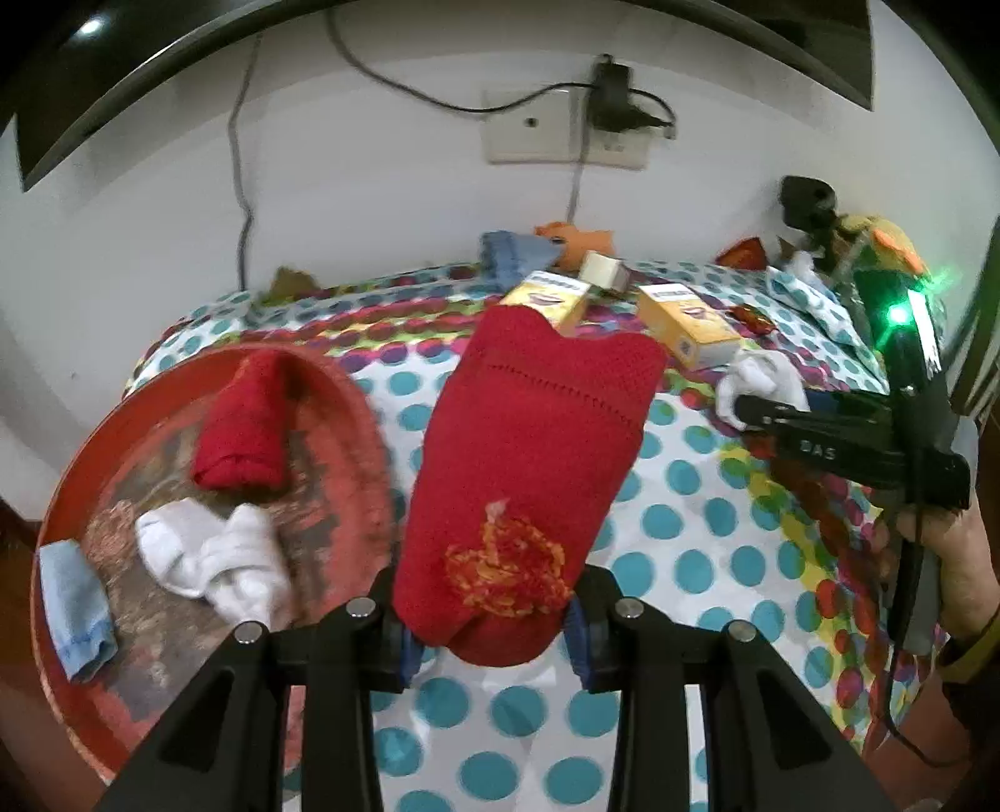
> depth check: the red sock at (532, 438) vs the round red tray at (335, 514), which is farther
round red tray
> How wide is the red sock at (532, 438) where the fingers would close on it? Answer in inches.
1.8
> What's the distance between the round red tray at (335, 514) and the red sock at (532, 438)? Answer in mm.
160
